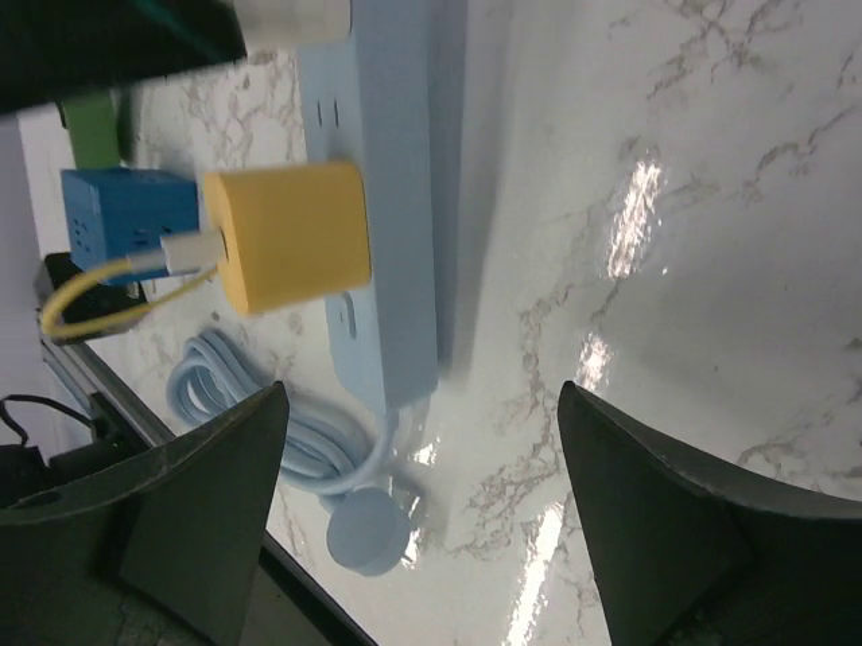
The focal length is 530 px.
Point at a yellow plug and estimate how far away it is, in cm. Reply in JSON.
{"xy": [291, 222], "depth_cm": 15.1}
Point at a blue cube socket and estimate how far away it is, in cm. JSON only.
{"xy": [121, 209], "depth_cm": 29.8}
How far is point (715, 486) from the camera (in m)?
0.078
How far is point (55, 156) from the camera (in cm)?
50.3
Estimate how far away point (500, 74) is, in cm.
17.3
